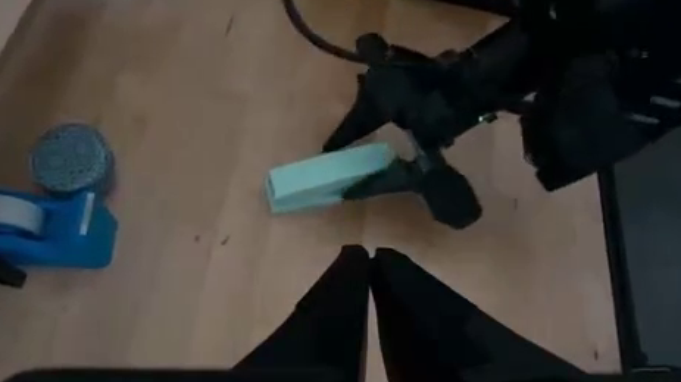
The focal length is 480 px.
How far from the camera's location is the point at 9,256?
0.337 metres

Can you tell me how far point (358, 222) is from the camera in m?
0.443

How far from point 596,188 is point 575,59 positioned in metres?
0.243

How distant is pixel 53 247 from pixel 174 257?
3.65 inches

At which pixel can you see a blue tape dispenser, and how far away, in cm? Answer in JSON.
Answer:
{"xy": [24, 224], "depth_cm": 33.2}

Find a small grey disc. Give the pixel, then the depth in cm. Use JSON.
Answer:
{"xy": [72, 157], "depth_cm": 37.5}

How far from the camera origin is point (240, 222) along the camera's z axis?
0.422m

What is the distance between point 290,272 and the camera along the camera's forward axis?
41.2cm

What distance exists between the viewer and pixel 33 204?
13.36 inches

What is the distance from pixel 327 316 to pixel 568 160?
30.9 cm

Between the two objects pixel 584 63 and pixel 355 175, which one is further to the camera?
pixel 355 175

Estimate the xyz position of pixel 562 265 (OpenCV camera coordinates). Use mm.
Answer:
(213, 71, 464)

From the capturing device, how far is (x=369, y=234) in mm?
440

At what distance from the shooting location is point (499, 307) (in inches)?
17.09

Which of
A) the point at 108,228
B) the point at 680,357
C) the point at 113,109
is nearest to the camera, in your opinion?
the point at 108,228

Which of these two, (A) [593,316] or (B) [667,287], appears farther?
(B) [667,287]

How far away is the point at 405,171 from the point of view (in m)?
0.378

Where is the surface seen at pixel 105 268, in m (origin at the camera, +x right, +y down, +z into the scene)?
(-0.194, 0.064, 0.384)

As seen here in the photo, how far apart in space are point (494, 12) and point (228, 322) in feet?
1.580
